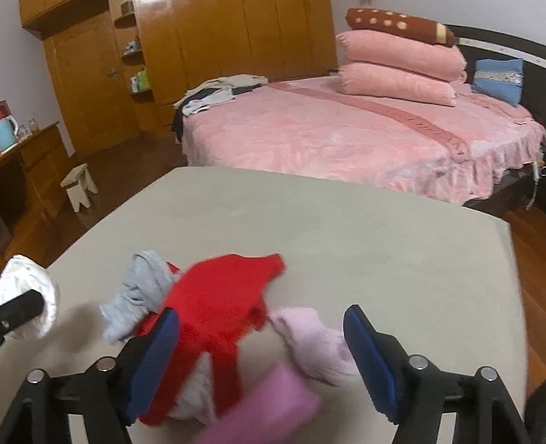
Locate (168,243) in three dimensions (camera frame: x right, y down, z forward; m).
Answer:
(-0.127, 0.025, 0.309)

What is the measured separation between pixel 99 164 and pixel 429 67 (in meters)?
3.121

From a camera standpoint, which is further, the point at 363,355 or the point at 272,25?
the point at 272,25

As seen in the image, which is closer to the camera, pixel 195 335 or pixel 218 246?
pixel 195 335

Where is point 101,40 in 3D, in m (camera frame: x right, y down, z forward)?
(-2.049, -2.287, 2.231)

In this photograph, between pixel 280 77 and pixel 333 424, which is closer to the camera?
pixel 333 424

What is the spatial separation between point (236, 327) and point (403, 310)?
138 mm

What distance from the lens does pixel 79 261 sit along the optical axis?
300 mm

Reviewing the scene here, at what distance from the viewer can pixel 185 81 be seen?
8.381ft

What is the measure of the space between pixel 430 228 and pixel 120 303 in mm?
323

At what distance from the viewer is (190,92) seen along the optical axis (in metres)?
1.536

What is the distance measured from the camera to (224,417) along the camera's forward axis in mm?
126

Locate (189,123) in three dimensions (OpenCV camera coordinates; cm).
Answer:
(-39.8, -47.8, 119.3)

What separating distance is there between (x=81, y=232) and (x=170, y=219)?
148.7 cm

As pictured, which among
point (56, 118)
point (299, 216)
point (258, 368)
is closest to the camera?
point (258, 368)

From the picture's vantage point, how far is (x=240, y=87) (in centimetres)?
156.4

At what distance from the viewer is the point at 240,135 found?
2.445ft

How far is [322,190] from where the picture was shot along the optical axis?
1.192ft

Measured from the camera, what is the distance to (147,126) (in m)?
2.807

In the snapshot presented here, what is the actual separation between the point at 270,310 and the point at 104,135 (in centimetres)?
365.0

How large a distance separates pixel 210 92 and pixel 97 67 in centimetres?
232.4

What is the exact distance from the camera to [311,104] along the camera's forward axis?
3.416ft

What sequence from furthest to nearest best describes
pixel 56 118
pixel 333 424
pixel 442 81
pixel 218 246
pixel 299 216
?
pixel 56 118 > pixel 442 81 > pixel 299 216 > pixel 218 246 > pixel 333 424
